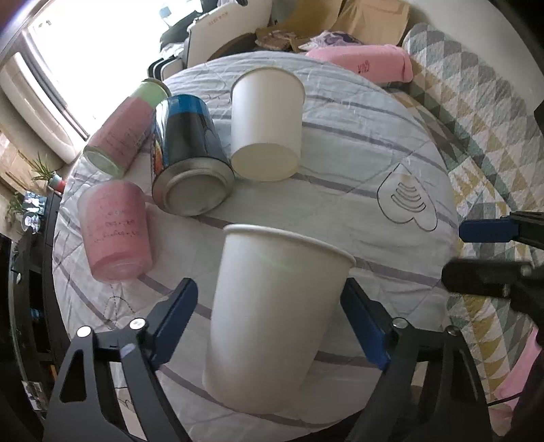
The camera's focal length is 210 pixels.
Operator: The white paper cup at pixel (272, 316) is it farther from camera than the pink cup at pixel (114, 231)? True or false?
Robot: false
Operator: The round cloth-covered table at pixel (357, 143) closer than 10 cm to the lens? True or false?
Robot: false
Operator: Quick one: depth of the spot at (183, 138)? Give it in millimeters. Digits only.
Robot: 135
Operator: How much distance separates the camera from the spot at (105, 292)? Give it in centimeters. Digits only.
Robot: 14.8
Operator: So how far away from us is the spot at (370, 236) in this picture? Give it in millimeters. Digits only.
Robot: 143
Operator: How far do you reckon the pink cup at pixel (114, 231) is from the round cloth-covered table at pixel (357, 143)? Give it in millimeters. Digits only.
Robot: 221
